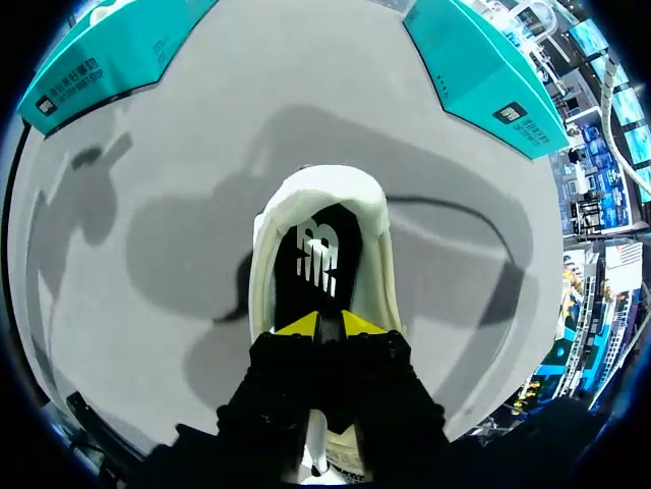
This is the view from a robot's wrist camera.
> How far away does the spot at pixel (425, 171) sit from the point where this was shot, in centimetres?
23.1 centimetres
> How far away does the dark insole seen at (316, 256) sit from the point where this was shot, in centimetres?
13.9 centimetres
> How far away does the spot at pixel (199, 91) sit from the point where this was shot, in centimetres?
17.4 centimetres
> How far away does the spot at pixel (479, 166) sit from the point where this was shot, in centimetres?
26.5 centimetres
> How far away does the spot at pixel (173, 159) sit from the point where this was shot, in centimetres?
16.4 centimetres
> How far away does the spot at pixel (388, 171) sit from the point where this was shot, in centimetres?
21.8 centimetres
